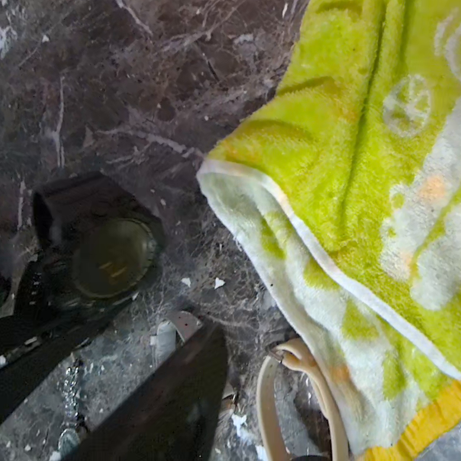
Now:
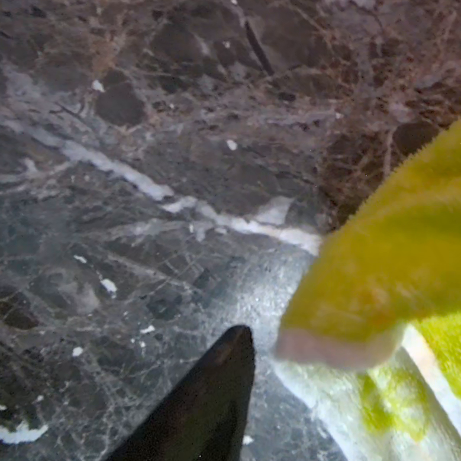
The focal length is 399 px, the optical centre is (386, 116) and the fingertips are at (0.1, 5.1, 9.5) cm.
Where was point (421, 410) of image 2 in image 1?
[285, 231]
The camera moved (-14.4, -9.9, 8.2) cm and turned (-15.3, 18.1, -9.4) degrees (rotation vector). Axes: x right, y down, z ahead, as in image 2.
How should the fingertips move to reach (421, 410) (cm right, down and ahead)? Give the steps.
Same point in image 1: (285, 231)
Lens distortion: small
With the camera's turn undone = (285, 231) rotated by (15.3, -18.1, 9.4) degrees = (129, 99)
Parallax in y = 99 - 410 = -311 px
Pixels from centre = 99 - 116 = -17 px
Depth = (focal length * move down - pixels from centre * move ahead) / parallax = (399 * (-9.9) - (-17) * 8.2) / (-311) = (-3950.1 - (-139.4)) / (-311) = -3810.7 / (-311) = 12.3 cm
Right of the camera: about 1.1 cm
Down from the camera: about 8.5 cm
From the fingertips = (right, down, depth) - fingertips = (1.1, 8.5, 12.3) - (0.1, 5.1, 9.5) = (1.0, 3.4, 2.8) cm
Is that point where the fingertips would close? no
